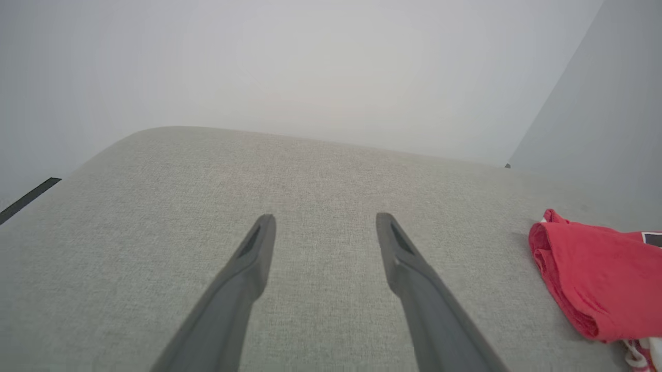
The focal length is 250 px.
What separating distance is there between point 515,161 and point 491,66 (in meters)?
0.317

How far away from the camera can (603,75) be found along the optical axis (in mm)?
536

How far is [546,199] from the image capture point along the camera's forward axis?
367mm

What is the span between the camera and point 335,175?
1.136ft

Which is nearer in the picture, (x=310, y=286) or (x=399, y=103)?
(x=310, y=286)

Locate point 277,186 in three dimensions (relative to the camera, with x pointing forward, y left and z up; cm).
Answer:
(31.1, 6.3, -1.1)

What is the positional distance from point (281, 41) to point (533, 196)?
572mm

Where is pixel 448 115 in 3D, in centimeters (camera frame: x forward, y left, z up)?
(66.7, -31.3, 16.3)

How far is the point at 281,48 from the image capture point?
583mm

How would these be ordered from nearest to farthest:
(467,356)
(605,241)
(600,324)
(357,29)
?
(467,356), (600,324), (605,241), (357,29)

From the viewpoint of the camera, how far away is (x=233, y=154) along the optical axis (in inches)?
14.73

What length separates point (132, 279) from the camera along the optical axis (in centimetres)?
19.7

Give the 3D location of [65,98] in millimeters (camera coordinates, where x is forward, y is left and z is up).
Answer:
(657, 719, 214)

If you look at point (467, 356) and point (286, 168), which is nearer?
point (467, 356)

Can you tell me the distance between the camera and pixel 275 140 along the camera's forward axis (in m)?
0.439

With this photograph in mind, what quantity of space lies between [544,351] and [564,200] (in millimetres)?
282

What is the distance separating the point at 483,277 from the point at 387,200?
0.125 m

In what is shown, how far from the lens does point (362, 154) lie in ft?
1.361

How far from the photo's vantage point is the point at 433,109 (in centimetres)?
65.8

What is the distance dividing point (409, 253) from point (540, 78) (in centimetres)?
77.1

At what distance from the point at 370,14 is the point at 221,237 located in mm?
538

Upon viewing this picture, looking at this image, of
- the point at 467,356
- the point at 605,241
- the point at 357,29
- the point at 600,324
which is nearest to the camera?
the point at 467,356

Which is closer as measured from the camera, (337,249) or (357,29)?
(337,249)
